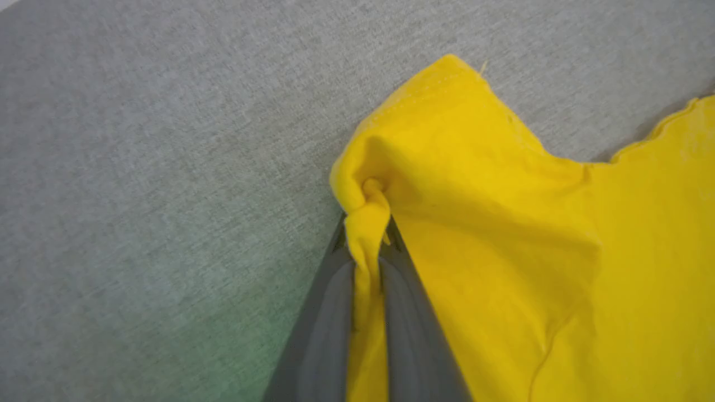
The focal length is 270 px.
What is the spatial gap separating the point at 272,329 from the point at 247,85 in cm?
8.1

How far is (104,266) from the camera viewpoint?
8.5 centimetres

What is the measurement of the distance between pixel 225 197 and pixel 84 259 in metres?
0.05

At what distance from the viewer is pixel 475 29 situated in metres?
0.10

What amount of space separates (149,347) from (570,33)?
0.18 metres

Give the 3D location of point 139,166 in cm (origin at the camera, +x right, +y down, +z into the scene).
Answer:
(-7.0, -0.8, 8.7)

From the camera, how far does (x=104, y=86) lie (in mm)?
87

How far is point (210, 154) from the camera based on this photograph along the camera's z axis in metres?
0.09

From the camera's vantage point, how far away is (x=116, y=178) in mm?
86

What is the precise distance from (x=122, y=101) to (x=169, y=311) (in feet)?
0.23

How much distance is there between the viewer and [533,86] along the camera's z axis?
0.10 metres

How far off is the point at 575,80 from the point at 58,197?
186 mm

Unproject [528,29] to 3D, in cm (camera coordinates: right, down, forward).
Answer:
(6.3, -6.0, 9.8)

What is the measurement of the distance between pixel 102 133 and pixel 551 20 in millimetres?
163

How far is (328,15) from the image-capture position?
0.09 meters

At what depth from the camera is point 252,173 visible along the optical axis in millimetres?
89

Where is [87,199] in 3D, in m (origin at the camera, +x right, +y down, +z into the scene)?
(-0.087, 0.003, 0.085)

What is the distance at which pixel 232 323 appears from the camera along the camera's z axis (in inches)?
3.42
